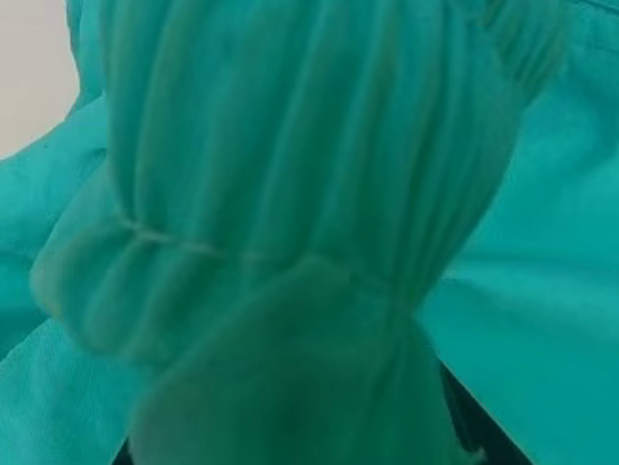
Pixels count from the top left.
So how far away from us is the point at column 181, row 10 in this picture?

Approximately 0.062 meters.

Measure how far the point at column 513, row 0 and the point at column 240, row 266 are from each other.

Approximately 0.037 meters.

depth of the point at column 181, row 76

Approximately 0.061 meters.

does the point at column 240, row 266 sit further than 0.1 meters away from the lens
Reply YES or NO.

NO.

